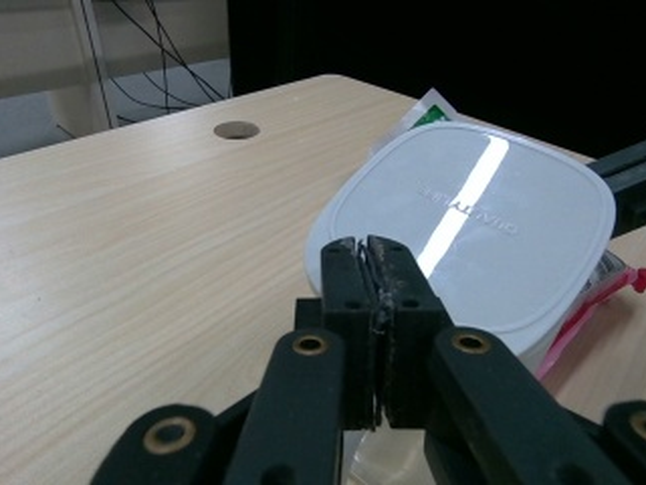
Going by depth from the camera, is the surface at column 166, row 314 the nearer one relative to the surface at column 69, row 142? (yes/no) -> yes
checking depth order, the surface at column 394, row 437 or the surface at column 479, row 190 nearer the camera? Answer in a sentence. -> Measured from the camera, the closer of the surface at column 394, row 437 and the surface at column 479, row 190 is the surface at column 479, row 190.
camera distance: the surface at column 164, row 164 less than the surface at column 404, row 399? (yes/no) -> no
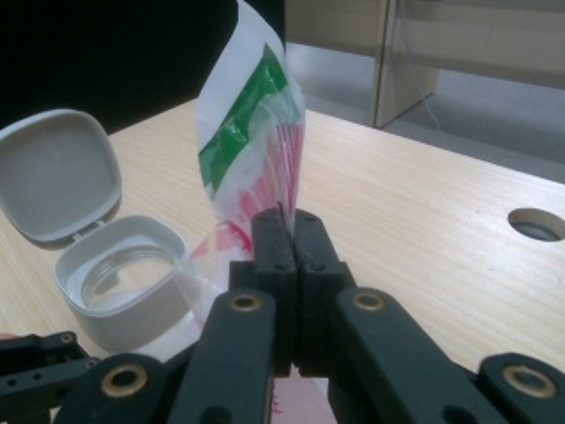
Going by depth from the camera, is the surface at column 509, row 45 the nearer one relative to the surface at column 440, row 124? (yes/no) -> yes
checking depth order, the surface at column 48, row 177 or the surface at column 265, row 195 nearer the camera? Answer in a sentence. -> Measured from the camera, the closer of the surface at column 48, row 177 and the surface at column 265, row 195 is the surface at column 265, row 195.
camera distance: the surface at column 75, row 20 less than the surface at column 512, row 34? (yes/no) -> yes
